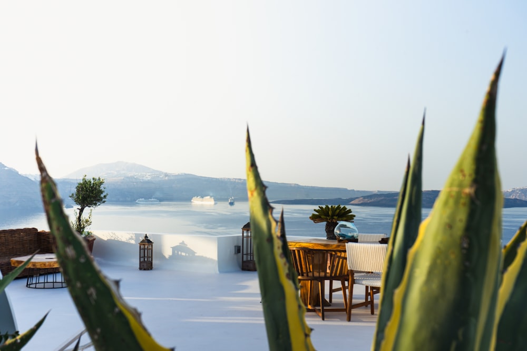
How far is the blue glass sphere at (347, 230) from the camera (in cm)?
466.4
